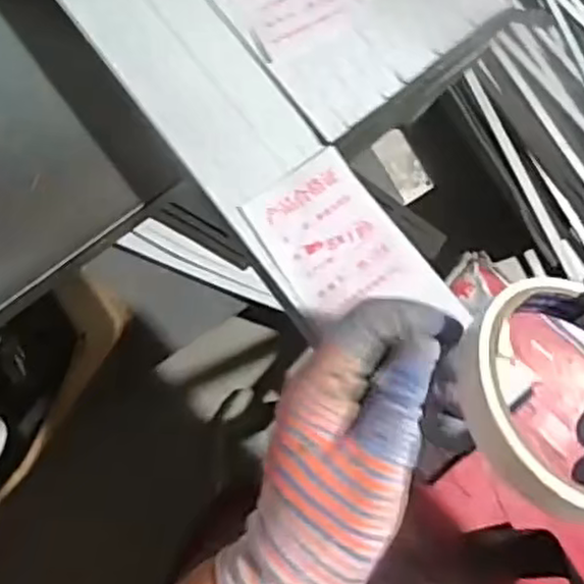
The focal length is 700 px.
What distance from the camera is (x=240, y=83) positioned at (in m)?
0.47

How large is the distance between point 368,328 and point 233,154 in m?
0.20

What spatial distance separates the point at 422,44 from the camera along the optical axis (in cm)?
46.7

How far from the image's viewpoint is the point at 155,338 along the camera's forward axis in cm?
128.3

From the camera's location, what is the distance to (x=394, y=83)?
46.7cm

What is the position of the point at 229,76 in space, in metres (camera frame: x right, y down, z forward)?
(-0.044, -0.153, 0.472)

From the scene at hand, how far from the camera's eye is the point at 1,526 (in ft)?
3.99

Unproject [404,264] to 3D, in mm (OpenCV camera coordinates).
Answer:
(73, -22, 464)

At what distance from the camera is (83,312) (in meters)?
0.97

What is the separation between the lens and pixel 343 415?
1.014ft

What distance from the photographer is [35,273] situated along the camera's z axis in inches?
21.97

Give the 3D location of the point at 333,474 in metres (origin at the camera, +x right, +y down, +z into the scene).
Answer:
(0.016, 0.067, 0.296)

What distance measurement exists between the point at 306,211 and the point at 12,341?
0.75 meters

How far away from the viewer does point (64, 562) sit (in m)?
1.28

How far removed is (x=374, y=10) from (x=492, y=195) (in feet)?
3.07
